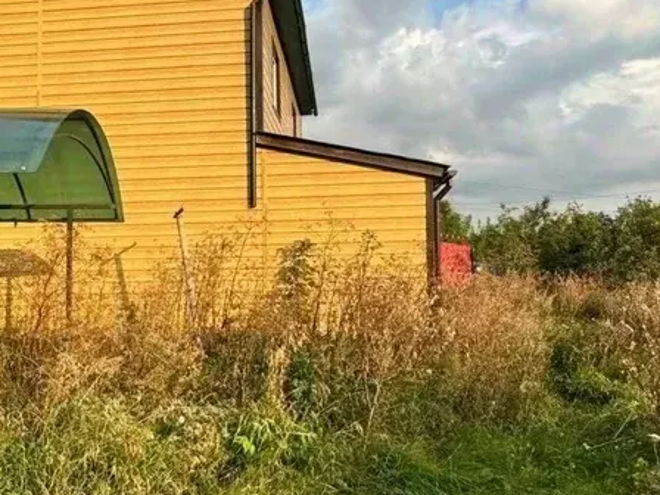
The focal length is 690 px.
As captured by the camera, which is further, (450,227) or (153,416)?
(450,227)

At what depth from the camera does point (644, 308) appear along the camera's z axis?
8.32m

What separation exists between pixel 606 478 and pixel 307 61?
1211cm

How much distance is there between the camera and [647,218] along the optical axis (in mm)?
21685

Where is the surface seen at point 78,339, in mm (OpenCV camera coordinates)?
(-1687, 612, 4478)

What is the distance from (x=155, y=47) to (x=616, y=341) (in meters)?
7.52

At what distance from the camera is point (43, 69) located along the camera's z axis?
9864 mm

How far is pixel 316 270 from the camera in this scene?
7.92 m

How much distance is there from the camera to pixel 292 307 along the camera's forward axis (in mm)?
5984

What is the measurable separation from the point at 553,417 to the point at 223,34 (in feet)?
21.8

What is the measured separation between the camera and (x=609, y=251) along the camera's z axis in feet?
74.3

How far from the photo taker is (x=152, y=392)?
4.50 m

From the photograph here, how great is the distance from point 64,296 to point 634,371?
5.35 meters

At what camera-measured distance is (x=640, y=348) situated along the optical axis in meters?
8.22

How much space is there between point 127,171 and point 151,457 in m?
6.54

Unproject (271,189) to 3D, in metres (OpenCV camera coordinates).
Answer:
(-0.84, -0.82, 9.51)

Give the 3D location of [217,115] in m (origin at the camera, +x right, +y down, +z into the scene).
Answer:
(-1.64, -1.90, 9.66)

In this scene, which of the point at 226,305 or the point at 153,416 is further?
the point at 226,305

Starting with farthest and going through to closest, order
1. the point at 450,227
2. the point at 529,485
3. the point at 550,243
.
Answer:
the point at 450,227
the point at 550,243
the point at 529,485

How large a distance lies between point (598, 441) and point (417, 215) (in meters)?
4.02

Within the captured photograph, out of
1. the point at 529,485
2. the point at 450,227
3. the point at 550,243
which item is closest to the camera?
the point at 529,485

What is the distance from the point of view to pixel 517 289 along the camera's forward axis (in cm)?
1122
